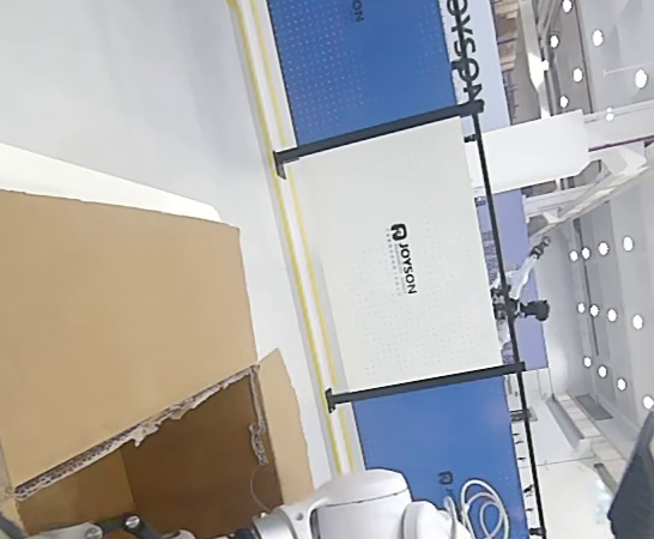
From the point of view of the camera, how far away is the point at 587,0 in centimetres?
727.6

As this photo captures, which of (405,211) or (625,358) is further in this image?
(625,358)

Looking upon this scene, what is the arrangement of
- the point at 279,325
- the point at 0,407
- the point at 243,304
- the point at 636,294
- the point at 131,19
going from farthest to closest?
the point at 636,294 > the point at 279,325 > the point at 131,19 > the point at 243,304 > the point at 0,407

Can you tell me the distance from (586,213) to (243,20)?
5.671 metres

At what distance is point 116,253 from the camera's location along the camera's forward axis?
31.6 centimetres

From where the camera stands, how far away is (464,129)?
329.5cm

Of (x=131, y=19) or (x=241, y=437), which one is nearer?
(x=241, y=437)

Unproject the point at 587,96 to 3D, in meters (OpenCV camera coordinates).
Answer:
(3.288, -2.177, 7.562)

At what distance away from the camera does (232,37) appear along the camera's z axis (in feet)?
10.473

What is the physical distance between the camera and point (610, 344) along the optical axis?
7.150m

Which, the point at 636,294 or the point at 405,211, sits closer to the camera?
the point at 405,211

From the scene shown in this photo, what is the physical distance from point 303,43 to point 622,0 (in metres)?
4.993

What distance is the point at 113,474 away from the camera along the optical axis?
519mm

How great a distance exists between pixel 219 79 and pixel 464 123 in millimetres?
1304

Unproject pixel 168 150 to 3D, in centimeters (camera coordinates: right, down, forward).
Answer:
(-56.1, -41.2, 221.2)

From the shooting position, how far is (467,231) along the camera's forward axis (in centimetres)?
319.5

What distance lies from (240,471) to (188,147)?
2.038 m

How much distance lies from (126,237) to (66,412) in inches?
4.17

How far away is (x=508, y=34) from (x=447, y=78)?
198.76 inches

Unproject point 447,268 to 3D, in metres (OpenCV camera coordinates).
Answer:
(0.665, -0.005, 3.219)

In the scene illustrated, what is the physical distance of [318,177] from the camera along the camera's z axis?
341.2cm

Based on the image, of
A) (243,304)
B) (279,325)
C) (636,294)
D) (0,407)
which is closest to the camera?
(0,407)

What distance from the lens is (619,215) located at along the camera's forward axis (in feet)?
23.935
